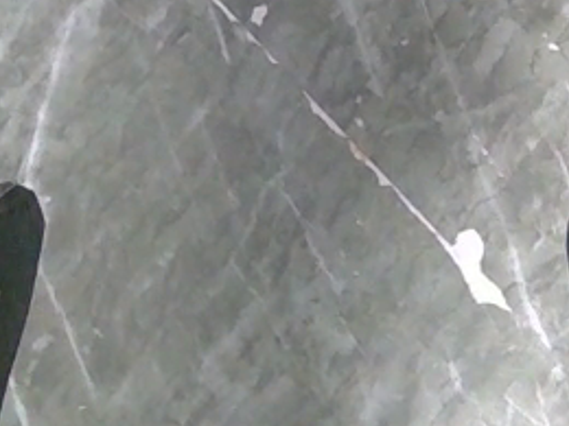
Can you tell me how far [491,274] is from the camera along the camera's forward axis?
1.190 feet

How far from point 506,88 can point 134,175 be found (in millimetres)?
153

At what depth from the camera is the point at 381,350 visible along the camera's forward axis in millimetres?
369

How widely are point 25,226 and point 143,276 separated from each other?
0.239 metres

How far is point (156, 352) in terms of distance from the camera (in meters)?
0.384

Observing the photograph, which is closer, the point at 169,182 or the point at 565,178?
the point at 565,178

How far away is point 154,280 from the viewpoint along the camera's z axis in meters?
0.385

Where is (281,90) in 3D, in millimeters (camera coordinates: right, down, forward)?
(-1, -50, 379)

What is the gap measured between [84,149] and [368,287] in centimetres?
12.9

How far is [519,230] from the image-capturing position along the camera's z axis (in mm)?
361

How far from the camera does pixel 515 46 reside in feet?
1.193

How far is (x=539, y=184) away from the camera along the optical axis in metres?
0.361

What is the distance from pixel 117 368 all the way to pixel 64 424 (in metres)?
0.030

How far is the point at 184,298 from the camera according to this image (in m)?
0.383

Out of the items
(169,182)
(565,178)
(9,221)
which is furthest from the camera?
(169,182)

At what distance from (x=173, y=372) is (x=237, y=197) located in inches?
2.85

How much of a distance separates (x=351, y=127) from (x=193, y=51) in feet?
0.238

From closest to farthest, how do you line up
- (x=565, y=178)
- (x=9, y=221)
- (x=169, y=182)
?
1. (x=9, y=221)
2. (x=565, y=178)
3. (x=169, y=182)

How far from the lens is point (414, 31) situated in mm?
371

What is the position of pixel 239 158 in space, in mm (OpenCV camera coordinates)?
(-18, -22, 381)

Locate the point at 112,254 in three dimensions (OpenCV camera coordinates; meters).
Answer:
(-0.068, 0.016, 0.388)

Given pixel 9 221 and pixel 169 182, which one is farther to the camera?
pixel 169 182

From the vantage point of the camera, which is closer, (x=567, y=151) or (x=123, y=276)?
(x=567, y=151)
